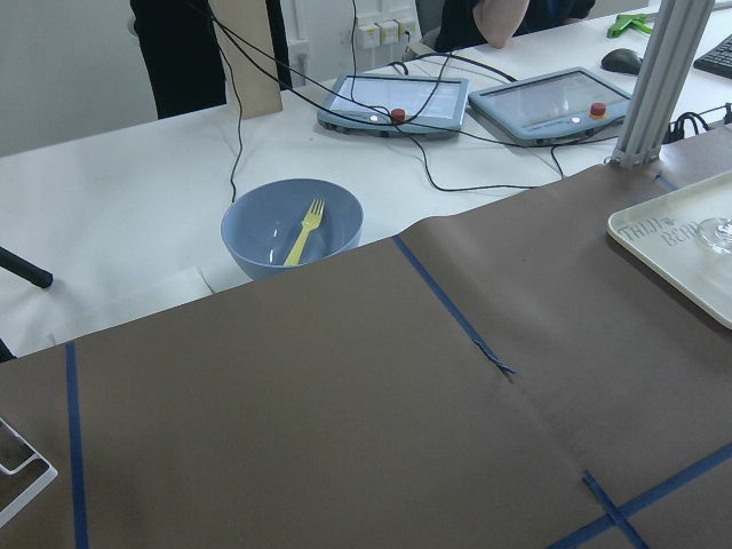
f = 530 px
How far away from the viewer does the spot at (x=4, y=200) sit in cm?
About 95.6 cm from the camera.
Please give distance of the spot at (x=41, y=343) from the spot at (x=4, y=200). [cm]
Straight line: 39.8 cm.
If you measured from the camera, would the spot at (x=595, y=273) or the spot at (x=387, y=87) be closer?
Should be the spot at (x=595, y=273).
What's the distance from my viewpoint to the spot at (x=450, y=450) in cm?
I'd say 47.1 cm.
